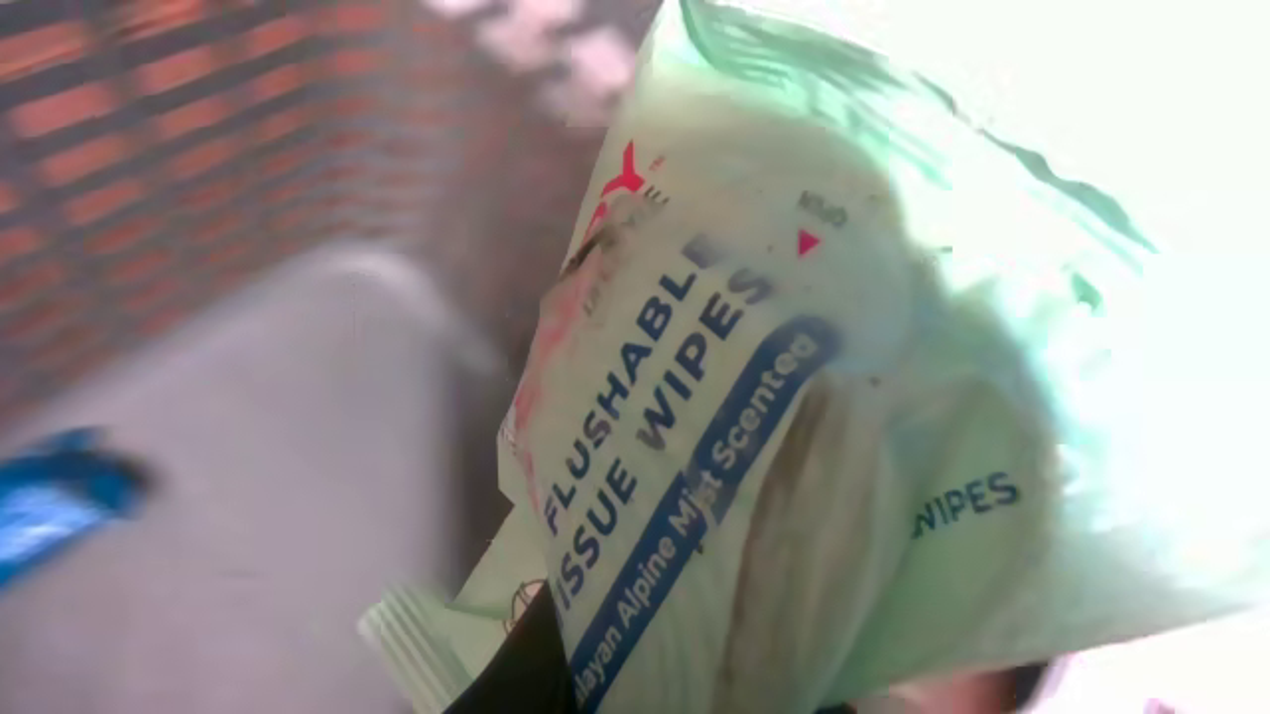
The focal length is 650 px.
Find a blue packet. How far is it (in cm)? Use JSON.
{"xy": [68, 482], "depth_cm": 26.9}
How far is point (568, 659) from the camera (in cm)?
6.9
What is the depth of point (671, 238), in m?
0.077
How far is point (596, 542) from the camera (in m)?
0.070
